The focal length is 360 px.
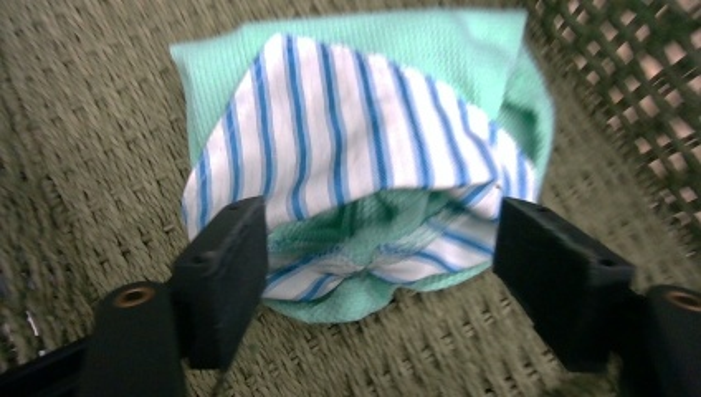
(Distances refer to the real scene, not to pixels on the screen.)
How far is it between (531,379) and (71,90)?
0.257 metres

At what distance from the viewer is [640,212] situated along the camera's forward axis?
0.175m

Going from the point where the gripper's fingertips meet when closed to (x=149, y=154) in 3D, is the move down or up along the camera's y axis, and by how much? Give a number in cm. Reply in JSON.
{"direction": "up", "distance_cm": 2.9}

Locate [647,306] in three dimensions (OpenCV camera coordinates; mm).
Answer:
(52, 19, 62)

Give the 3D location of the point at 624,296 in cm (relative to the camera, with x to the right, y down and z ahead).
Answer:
(5.1, 1.8, 6.6)

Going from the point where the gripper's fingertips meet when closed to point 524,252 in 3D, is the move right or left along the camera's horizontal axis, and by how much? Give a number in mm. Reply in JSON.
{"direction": "right", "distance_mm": 32}

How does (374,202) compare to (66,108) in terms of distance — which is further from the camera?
(66,108)

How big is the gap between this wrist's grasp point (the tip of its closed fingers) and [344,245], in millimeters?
29

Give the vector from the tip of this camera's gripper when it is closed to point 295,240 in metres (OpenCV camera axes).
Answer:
(-0.031, 0.009, 0.024)

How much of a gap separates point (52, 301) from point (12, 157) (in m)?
0.070

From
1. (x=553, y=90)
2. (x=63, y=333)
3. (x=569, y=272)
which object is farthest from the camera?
(x=553, y=90)

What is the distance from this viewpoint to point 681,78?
141mm

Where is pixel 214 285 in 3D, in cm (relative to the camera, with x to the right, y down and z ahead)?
(-2.5, 1.6, 6.6)

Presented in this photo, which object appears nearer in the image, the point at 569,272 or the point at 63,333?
the point at 569,272

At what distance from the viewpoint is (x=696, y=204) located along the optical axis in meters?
0.161

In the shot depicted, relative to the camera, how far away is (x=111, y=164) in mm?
170

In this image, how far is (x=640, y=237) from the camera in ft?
0.569

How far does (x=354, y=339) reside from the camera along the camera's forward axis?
0.160m

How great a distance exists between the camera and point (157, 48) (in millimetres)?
181

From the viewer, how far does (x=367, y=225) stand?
0.136 m

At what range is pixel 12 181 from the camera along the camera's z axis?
16.5 centimetres

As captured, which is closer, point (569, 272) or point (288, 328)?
point (569, 272)

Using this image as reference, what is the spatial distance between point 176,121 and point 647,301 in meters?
0.186

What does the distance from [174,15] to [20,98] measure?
0.084 metres

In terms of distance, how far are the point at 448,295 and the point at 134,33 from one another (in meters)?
0.203

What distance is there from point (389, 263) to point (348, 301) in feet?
0.083

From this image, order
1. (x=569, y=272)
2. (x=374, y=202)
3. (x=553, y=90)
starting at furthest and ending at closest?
(x=553, y=90) → (x=374, y=202) → (x=569, y=272)
